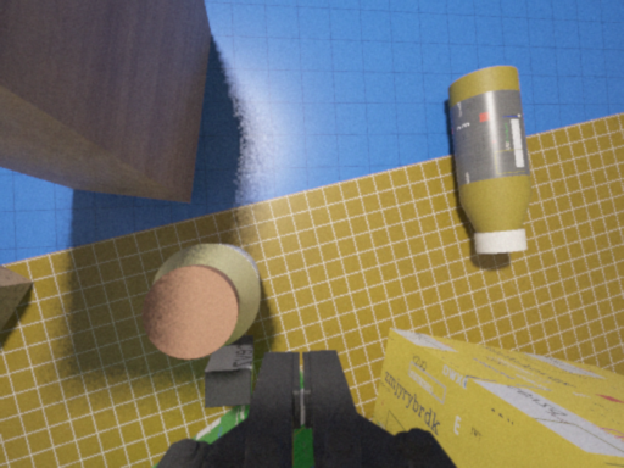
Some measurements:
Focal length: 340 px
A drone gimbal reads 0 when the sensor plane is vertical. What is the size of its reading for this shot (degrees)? 81
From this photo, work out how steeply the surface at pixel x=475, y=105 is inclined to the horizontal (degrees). 50
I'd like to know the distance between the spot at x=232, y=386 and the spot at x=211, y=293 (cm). 7
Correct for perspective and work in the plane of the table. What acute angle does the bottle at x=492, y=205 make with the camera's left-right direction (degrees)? 84
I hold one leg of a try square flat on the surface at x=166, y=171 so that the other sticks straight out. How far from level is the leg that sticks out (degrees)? 0
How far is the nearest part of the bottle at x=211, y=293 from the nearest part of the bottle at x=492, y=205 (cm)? 14
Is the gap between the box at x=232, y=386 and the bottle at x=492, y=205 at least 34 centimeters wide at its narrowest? no
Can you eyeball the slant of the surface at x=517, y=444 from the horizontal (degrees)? 90
